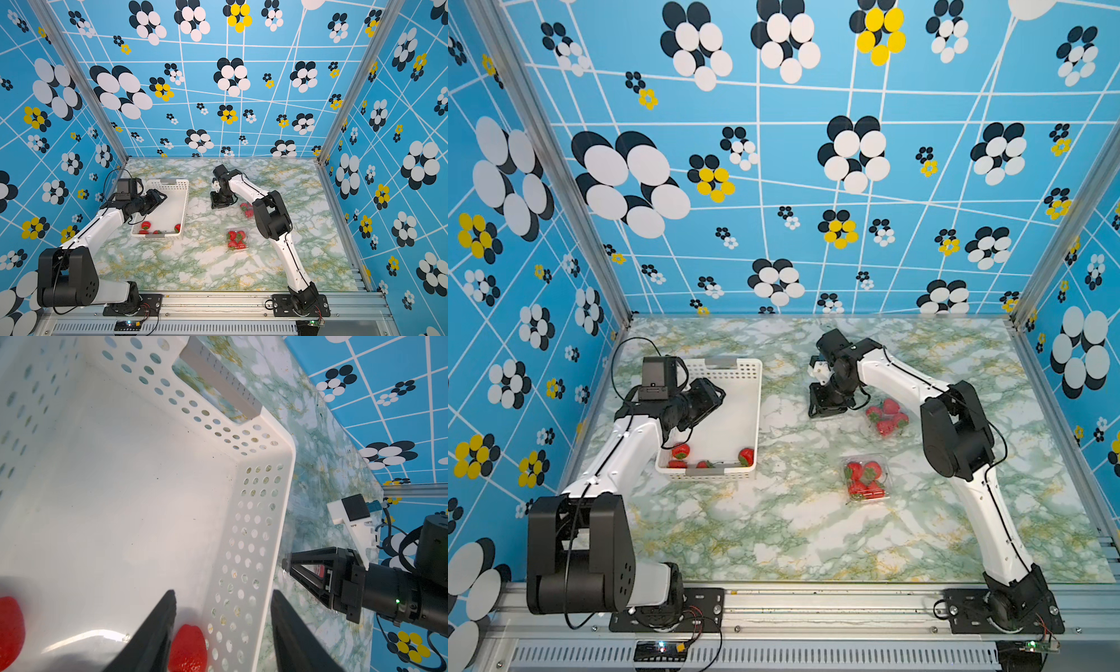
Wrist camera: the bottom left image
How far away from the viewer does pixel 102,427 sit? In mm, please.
169

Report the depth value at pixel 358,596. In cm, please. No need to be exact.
24

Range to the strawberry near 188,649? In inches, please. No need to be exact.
8

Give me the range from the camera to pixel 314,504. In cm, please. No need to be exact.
41

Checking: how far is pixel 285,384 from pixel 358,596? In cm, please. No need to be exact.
33

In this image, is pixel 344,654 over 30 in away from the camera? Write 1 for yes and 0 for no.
0

